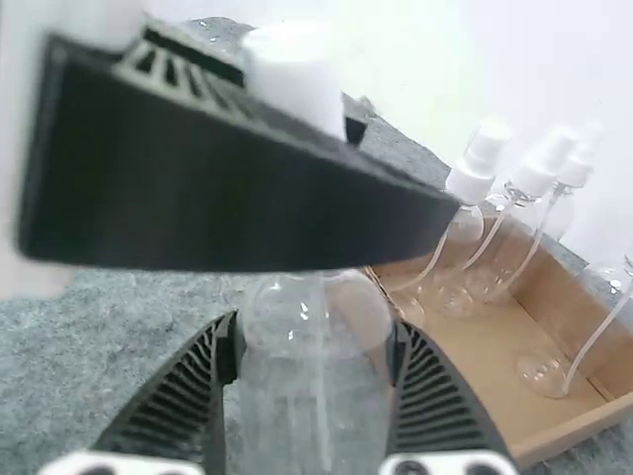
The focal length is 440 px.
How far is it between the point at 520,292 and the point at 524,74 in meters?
0.240

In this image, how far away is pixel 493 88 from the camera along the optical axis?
1.630 ft

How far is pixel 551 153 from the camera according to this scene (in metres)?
0.271

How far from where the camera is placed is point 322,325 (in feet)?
0.375

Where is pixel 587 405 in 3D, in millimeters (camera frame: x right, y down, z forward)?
(182, 116, 312)

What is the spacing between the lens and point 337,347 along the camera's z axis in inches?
4.45

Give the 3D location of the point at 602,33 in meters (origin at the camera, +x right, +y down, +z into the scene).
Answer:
(0.254, -0.189, 0.409)

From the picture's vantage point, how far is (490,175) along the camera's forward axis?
239 mm

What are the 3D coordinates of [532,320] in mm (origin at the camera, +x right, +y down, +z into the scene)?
(172, 68, 374)

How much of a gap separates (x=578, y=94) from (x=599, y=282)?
0.246 metres

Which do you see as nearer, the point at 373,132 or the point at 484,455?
the point at 484,455

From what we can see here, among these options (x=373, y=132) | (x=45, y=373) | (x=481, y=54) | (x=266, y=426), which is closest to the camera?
(x=266, y=426)

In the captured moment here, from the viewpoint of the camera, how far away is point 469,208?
10.20 inches

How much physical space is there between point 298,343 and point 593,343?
26.6cm

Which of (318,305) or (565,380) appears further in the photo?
(565,380)

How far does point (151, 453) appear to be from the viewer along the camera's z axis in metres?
0.078

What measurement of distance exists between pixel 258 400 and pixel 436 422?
0.053 metres

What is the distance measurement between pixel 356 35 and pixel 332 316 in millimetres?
581

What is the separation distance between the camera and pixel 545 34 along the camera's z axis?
445mm

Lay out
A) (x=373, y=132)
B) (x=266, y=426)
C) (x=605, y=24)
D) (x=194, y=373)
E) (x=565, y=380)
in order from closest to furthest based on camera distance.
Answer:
(x=194, y=373)
(x=266, y=426)
(x=565, y=380)
(x=605, y=24)
(x=373, y=132)

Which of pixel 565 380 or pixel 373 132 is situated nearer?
pixel 565 380

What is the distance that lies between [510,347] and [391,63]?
0.396 meters

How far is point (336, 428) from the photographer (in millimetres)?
122
